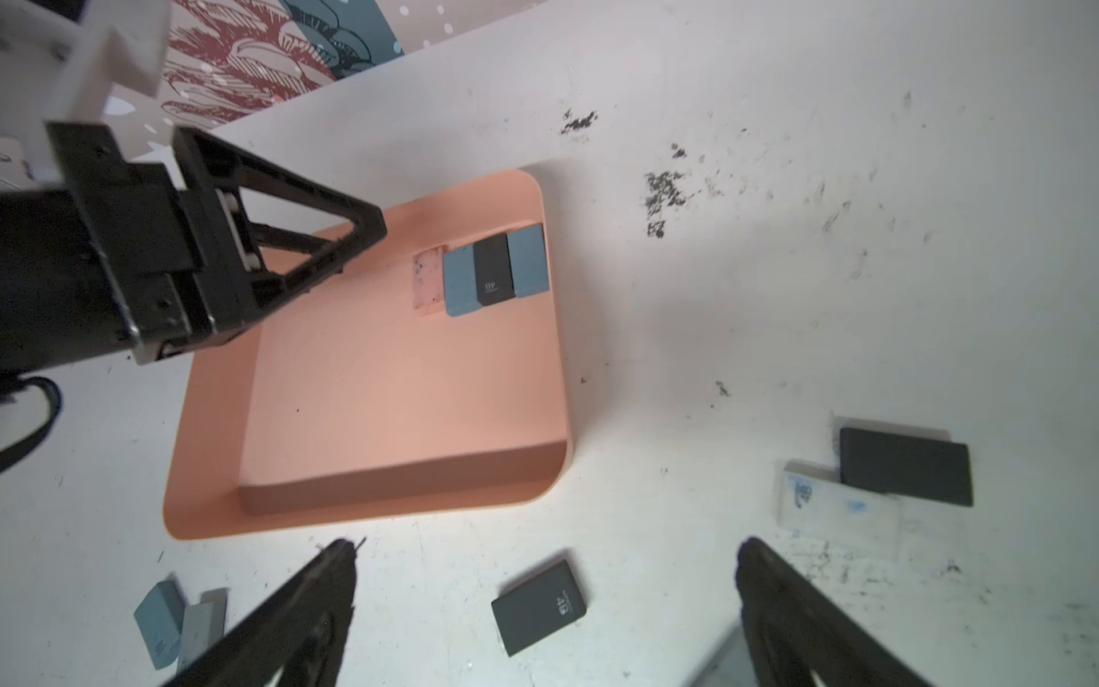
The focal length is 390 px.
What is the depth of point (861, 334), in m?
0.200
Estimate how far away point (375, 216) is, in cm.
19.5
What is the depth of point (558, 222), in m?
0.273
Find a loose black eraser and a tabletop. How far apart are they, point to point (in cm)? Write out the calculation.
Loose black eraser: at (537, 606), depth ~ 19.8 cm
Tabletop: at (773, 297), depth ~ 21.8 cm
Offset in the image plane ~ 20.0 cm
Depth offset = 21.8 - 19.8 = 2.0 cm
Total distance = sqrt(offset in the image plane**2 + depth offset**2) = sqrt(20.0**2 + 2.0**2) = 20.1 cm
